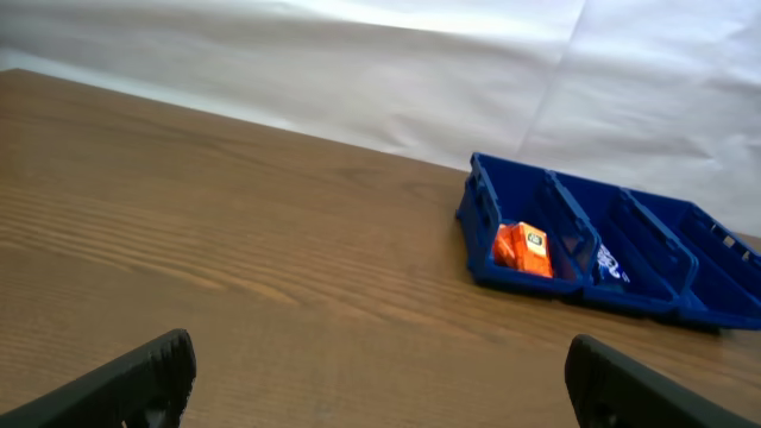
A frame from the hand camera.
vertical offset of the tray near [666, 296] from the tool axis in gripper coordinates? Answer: Go 16.3 cm down.
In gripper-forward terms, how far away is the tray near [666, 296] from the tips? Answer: Around 24.4 cm forward.
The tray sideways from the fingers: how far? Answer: Roughly 27.1 cm to the right for the tray.
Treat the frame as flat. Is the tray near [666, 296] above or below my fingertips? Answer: In the frame, the tray near [666, 296] is above the fingertips.
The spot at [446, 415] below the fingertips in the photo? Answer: Yes.
